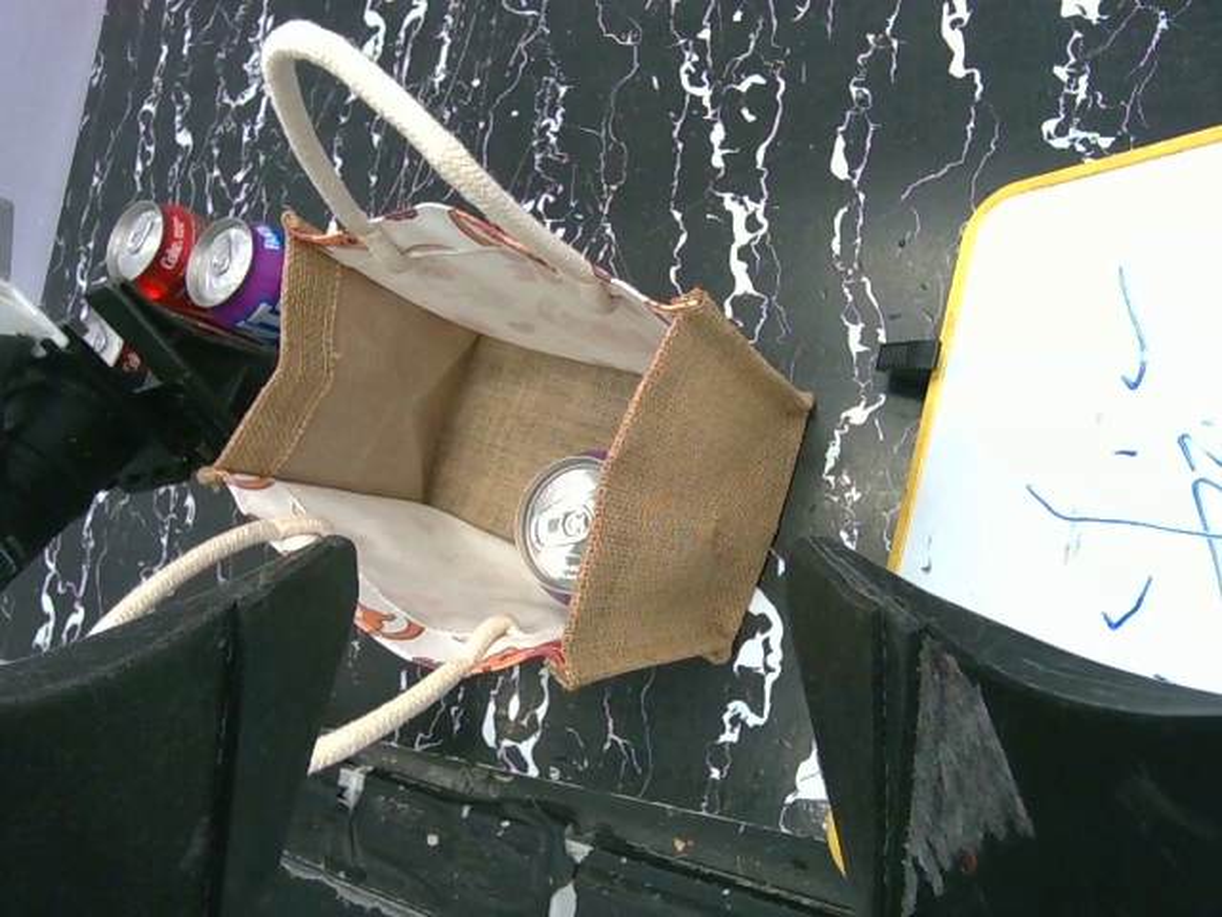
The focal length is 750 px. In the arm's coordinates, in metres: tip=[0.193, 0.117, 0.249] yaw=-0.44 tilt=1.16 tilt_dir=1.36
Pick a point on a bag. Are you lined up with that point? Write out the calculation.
Bag: at (421, 402)
Going straight down, the gripper lands at: (817, 598)
Gap right in the picture ~ -0.200 m
Gap up in the picture ~ 0.112 m
Picture right, in the arm's axes = (cos(yaw), sin(yaw)) = (cos(-0.44), sin(-0.44)) = (0.905, -0.426)
Picture up, in the arm's axes = (-sin(yaw), cos(yaw)) = (0.426, 0.905)
Move = gap right * picture right + gap up * picture up = -0.200 * (0.905, -0.426) + 0.112 * (0.426, 0.905) = (-0.133, 0.187) m
Target = tip + move = (0.193, 0.117) + (-0.133, 0.187) = (0.060, 0.304) m
Distance to move = sqrt((-0.133)**2 + 0.187**2) = 0.229 m
Lined up (within 0.02 m)? 0.229 >= 0.02, so no
